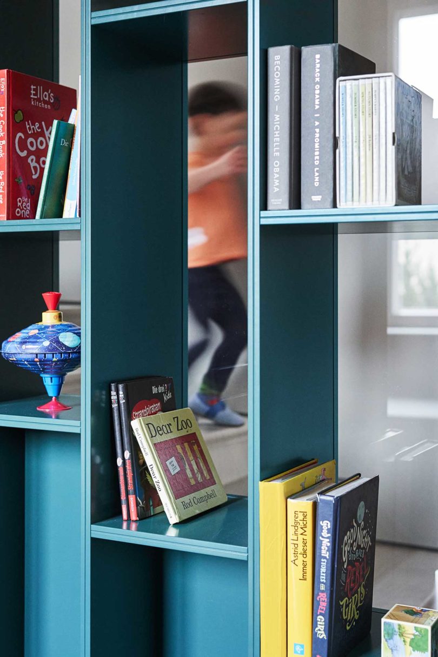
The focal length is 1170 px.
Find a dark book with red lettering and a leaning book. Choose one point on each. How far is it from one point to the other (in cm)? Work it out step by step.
Dark book with red lettering: at (134, 462), depth ≈ 168.6 cm
Leaning book: at (179, 463), depth ≈ 170.8 cm
Difference across the image ≈ 6.4 cm
Depth difference = 170.8 − 168.6 = 2.2 cm
Distance = √(difference across the image² + depth difference²) = √(6.4² + 2.2²) = 6.8 cm
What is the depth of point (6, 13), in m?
1.856
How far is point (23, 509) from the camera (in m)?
1.841
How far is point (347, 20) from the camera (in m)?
2.035
